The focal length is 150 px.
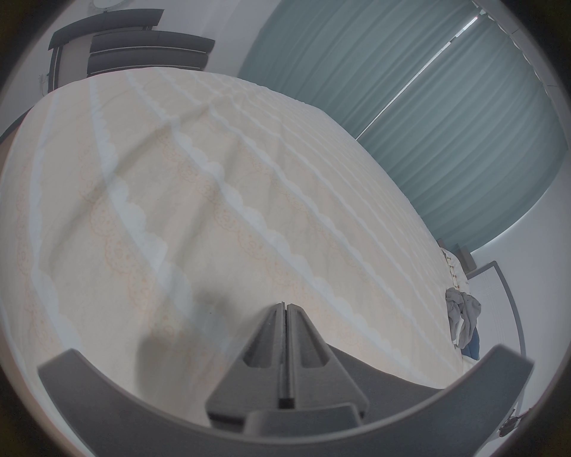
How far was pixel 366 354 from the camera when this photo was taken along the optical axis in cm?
11.2

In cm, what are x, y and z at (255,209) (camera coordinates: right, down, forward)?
(-2.6, -1.7, 13.4)

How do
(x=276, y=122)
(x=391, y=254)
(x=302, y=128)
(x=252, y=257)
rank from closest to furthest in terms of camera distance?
(x=252, y=257), (x=391, y=254), (x=276, y=122), (x=302, y=128)

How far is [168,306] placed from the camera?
0.216ft

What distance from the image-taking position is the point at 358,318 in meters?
0.13

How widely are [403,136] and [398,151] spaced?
0.14 m

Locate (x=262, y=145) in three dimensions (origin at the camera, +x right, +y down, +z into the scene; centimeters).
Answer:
(-2.9, -11.3, 19.5)

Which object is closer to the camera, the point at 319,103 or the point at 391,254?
the point at 391,254

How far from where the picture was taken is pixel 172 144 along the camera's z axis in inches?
4.60

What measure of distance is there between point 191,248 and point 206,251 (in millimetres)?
10

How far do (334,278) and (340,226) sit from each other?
0.245 ft

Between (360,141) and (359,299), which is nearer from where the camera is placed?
(359,299)

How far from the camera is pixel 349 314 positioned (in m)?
0.13

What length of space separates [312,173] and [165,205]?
19.7cm

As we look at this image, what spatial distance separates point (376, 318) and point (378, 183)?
494mm

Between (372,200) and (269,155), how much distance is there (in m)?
0.26

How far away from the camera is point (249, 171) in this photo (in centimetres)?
15.4

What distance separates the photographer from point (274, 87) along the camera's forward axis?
4.506ft

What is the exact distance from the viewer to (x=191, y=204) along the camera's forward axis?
0.10 m

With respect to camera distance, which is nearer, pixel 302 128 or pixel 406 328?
pixel 406 328

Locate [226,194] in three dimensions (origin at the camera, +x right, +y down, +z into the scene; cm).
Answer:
(-4.9, -2.9, 12.5)

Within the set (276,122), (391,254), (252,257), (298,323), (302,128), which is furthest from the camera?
(302,128)

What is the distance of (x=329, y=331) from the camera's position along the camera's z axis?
0.11m
